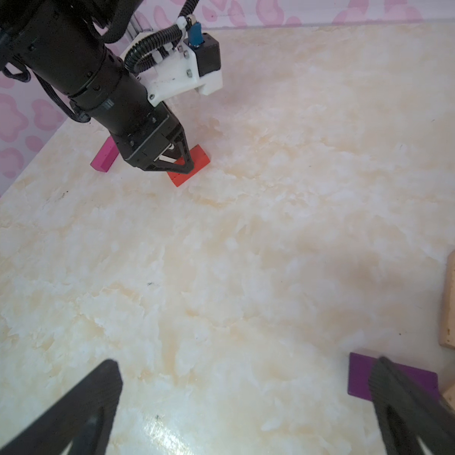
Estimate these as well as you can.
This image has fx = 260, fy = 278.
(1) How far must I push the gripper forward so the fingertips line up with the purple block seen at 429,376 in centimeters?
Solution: 6.1 centimetres
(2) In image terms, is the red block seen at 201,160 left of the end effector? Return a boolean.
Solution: true
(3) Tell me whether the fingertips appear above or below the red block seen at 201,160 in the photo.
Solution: below
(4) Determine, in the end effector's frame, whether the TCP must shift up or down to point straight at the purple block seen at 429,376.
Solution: down
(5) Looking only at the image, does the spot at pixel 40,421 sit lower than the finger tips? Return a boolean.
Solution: true
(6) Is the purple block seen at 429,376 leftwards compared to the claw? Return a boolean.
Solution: false
